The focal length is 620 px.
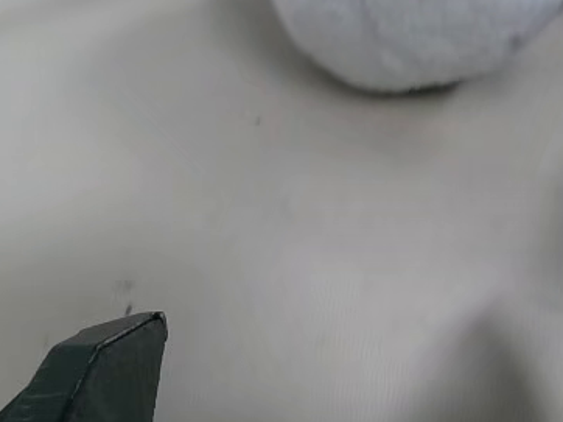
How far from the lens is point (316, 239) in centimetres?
14.0

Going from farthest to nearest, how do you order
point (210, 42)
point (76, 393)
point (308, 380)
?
point (210, 42) → point (308, 380) → point (76, 393)

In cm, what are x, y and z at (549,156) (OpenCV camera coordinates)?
(6.8, -1.4, 15.3)

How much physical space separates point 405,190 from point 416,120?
0.078 feet

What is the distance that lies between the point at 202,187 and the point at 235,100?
30mm

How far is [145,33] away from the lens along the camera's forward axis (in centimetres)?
18.3

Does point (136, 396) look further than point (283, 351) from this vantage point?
No

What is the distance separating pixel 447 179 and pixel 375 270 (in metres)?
0.033

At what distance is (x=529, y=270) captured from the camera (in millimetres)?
132

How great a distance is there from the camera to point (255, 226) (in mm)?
143

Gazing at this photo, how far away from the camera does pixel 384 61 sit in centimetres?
15.1

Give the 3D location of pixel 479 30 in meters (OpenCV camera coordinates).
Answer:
(0.044, -0.040, 0.137)

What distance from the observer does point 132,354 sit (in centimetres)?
8.7

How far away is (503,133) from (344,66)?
4.4 centimetres

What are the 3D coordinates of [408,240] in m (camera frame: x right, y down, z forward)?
(0.029, 0.007, 0.138)

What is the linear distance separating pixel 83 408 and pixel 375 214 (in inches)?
3.52

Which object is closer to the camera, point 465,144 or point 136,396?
point 136,396

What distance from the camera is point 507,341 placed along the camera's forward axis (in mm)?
120

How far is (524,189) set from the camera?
0.482 ft

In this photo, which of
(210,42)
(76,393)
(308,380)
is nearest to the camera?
(76,393)

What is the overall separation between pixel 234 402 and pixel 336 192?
57mm

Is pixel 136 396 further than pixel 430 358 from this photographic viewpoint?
No

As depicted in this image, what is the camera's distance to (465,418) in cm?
11.1
